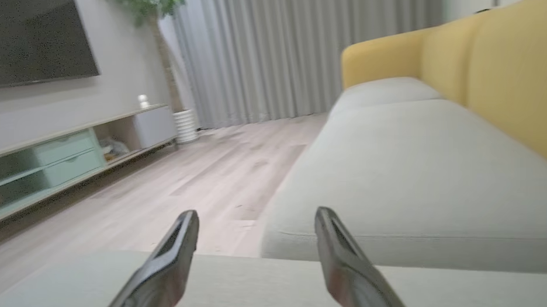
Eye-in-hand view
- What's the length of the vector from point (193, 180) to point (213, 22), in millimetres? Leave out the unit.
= 2432
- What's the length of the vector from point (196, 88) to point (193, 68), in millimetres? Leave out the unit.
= 246
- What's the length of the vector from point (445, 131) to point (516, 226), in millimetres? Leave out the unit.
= 467
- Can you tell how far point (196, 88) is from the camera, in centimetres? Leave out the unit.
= 394
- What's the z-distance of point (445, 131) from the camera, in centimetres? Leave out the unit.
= 83
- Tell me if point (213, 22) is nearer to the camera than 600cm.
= Yes
